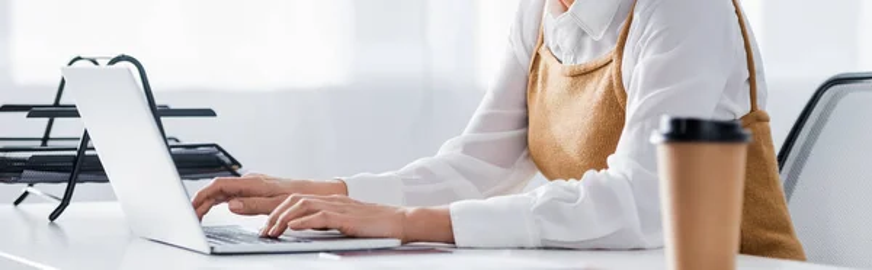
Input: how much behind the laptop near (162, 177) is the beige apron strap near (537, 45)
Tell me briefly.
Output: Roughly 0.60 m.
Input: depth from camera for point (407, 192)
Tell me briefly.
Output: Point (407, 192) sits about 2.54 m away.
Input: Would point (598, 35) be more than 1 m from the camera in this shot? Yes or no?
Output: yes
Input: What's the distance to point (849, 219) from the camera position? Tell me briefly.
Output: Somewhere near 2.56 m.
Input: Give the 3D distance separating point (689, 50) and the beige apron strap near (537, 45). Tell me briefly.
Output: The distance is about 0.41 m.
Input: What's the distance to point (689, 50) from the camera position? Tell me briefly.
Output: About 2.23 m from the camera.
